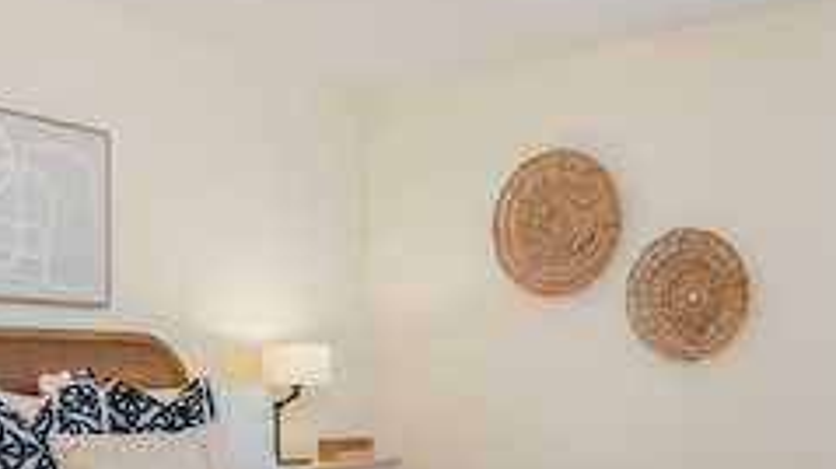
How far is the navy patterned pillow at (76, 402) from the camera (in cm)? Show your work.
Opposite edges: (43, 401), (104, 401)
Actual size ≈ 18.1 cm
Apparent size = 104 - 43 = 61 px
Focal length ≈ 1020 px
Depth = focal length · actual size / apparent size = 1020 · 18.1 / 61 = 302.7 cm
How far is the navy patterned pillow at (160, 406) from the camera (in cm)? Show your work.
Opposite edges: (104, 408), (216, 404)
Actual size ≈ 34.0 cm
Apparent size = √((216 - 104)² + (408 - 404)²) = 112 px
Depth = focal length · actual size / apparent size = 1020 · 34.0 / 112 = 309.6 cm
